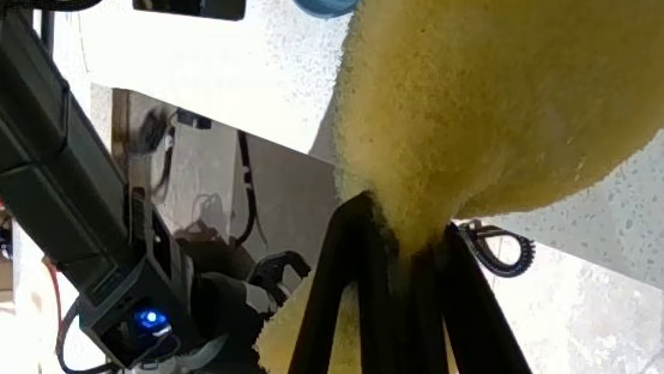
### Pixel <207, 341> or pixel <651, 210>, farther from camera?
pixel <207, 341>

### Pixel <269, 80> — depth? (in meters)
about 0.727 m

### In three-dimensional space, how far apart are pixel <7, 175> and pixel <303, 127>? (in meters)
about 0.291 m

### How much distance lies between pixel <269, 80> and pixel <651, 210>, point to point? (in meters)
about 0.418 m

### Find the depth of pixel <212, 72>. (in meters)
about 0.826 m

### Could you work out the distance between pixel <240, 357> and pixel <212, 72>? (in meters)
about 0.331 m

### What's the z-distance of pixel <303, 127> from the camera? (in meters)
about 0.674 m

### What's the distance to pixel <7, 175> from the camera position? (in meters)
about 0.433 m

